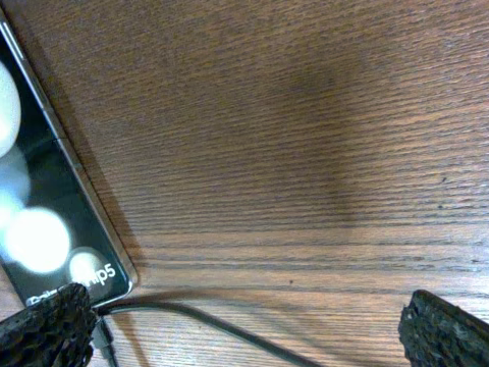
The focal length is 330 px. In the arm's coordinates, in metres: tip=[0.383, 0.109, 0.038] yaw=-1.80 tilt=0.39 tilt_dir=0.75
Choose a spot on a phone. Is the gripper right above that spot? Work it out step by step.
Phone: at (36, 209)
Where the gripper would land: (287, 244)
Offset right in the picture: about -0.129 m
Offset up in the picture: about 0.005 m
Picture right, in the arm's axes = (cos(yaw), sin(yaw)) = (cos(-1.80), sin(-1.80)) = (-0.227, -0.974)
Picture up, in the arm's axes = (-sin(yaw), cos(yaw)) = (0.974, -0.227)
Move = offset right * picture right + offset up * picture up = -0.129 * (-0.227, -0.974) + 0.005 * (0.974, -0.227) = (0.034, 0.125) m
New position = tip + move = (0.383, 0.109) + (0.034, 0.125) = (0.417, 0.234) m
Length of the move = sqrt(0.034^2 + 0.125^2) = 0.130 m
Lined up (within 0.02 m)? 0.130 >= 0.02, so no
